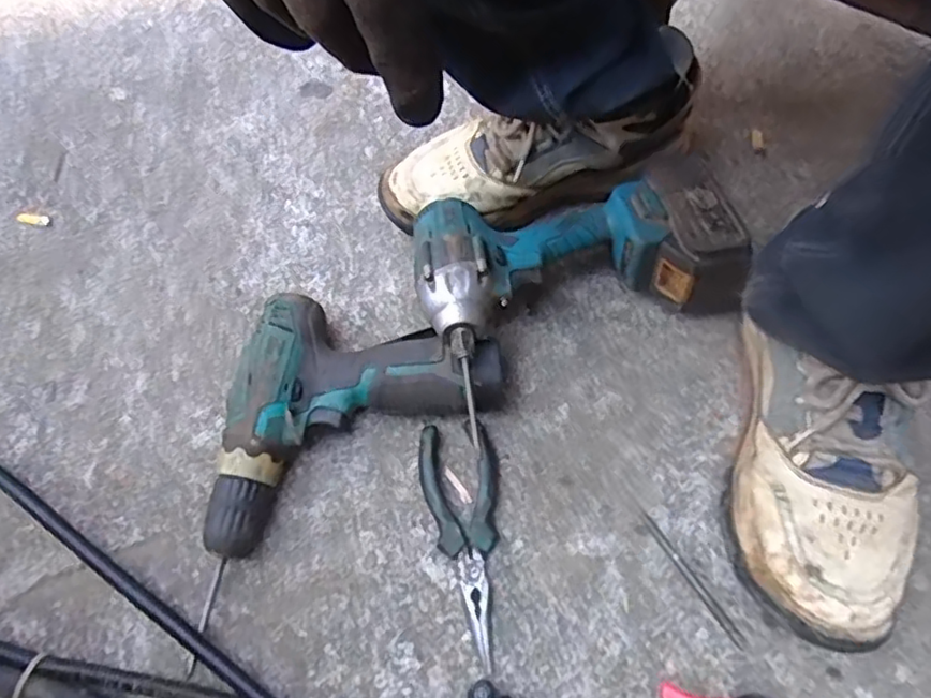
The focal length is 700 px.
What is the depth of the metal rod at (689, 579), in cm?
46.7
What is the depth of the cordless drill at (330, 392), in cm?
52.2
